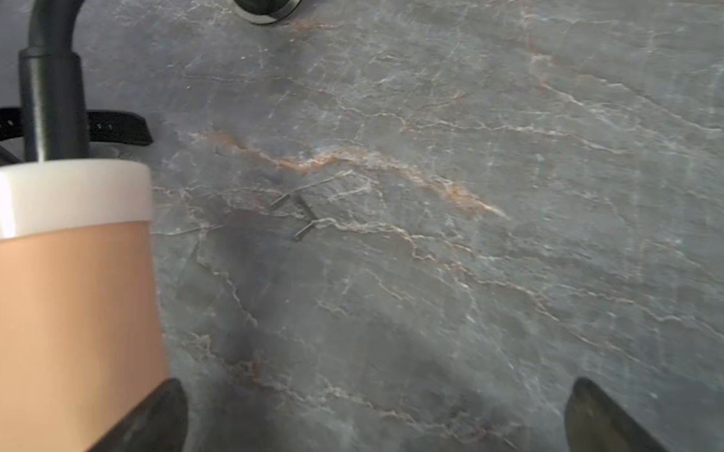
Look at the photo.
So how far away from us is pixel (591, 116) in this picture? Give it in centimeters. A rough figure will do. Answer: I'd say 22 centimeters.
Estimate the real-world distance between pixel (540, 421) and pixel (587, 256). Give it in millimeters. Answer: About 68 millimeters apart.
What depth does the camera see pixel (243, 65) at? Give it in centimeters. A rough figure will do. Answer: The depth is 28 centimeters.
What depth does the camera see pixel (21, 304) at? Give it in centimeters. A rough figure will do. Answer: 12 centimeters, roughly.
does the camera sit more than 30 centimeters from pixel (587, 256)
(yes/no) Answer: No
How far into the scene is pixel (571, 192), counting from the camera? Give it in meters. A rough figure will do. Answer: Its depth is about 0.20 meters.
